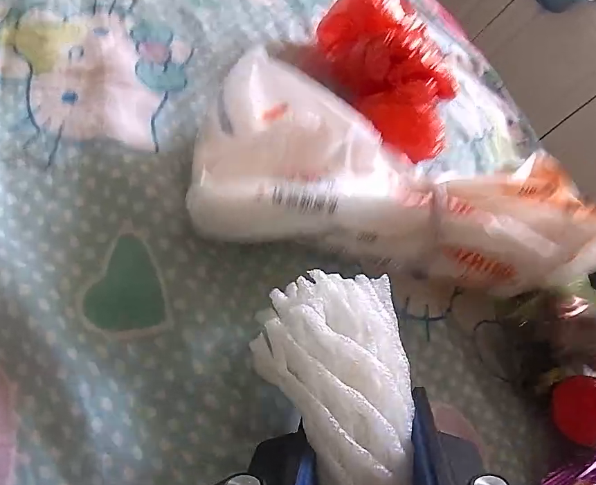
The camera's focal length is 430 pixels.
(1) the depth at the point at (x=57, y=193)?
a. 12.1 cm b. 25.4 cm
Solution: a.
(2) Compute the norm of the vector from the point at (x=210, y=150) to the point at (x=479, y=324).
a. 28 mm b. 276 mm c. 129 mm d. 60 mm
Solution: c.
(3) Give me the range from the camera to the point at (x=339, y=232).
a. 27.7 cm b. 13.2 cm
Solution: b.
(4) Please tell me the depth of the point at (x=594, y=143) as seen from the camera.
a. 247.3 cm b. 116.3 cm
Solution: b.
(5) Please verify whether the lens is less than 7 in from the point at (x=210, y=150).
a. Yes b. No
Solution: a.
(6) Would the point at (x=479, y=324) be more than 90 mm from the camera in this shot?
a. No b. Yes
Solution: b.
